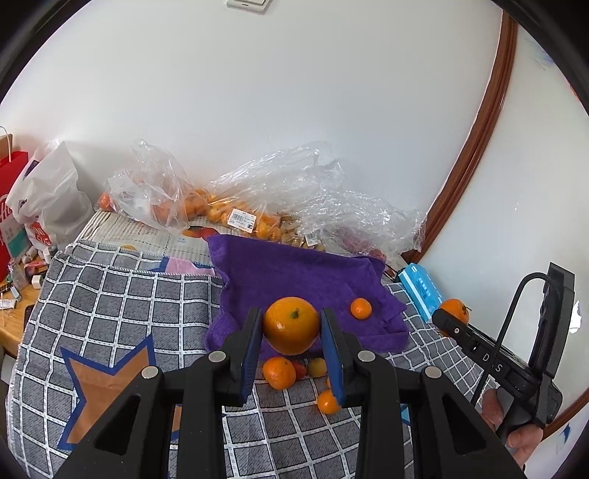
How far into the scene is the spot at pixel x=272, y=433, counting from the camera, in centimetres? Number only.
18.9
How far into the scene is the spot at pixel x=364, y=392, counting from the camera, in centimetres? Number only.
6.1
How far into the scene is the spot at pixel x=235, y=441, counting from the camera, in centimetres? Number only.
16.6
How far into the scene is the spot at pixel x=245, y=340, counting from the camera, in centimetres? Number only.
8.2
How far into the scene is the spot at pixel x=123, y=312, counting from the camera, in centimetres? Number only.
22.7
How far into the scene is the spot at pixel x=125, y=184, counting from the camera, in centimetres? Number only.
22.8
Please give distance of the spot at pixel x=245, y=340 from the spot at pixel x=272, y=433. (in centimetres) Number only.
19.1
